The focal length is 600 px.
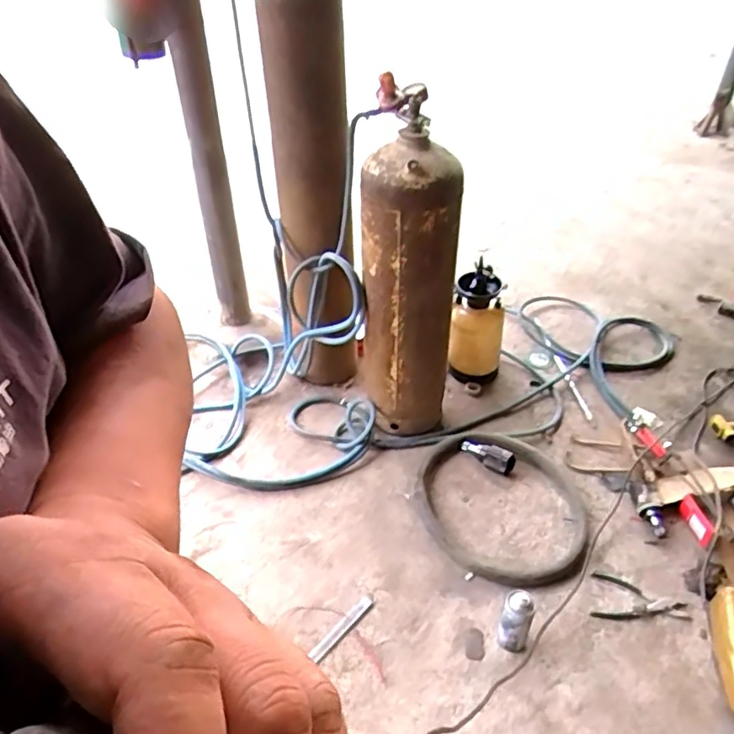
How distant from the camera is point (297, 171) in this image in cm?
157.7

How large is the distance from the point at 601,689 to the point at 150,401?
4.624 ft

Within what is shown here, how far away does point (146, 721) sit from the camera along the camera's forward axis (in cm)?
11.2

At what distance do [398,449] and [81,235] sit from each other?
1.60m

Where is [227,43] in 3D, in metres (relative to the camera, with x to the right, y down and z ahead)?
(-0.343, -0.798, 1.467)

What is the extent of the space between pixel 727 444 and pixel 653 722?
1.02 meters

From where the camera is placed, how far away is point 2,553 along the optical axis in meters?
0.15

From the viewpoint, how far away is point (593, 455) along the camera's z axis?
73.27 inches

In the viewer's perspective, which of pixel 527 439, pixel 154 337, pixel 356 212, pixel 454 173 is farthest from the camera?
pixel 527 439

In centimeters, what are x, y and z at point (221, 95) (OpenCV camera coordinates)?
(-38.7, -72.4, 158.7)

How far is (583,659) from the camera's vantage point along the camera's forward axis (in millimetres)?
1394

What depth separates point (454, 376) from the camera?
82.35 inches

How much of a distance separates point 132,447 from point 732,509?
1.91 m

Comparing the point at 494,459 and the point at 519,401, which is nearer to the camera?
the point at 494,459

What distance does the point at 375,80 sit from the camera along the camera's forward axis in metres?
1.43

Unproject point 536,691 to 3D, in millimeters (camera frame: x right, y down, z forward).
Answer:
(379, 725, 1330)

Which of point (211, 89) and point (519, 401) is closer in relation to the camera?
point (211, 89)

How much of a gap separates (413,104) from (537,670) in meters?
1.33

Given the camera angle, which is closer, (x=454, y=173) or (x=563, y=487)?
(x=454, y=173)

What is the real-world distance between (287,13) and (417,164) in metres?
0.44

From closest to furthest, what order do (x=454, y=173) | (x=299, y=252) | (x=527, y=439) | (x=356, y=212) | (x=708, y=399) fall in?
(x=454, y=173) → (x=356, y=212) → (x=299, y=252) → (x=527, y=439) → (x=708, y=399)

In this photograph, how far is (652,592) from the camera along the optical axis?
59.81 inches

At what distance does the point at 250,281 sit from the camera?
231.7 cm
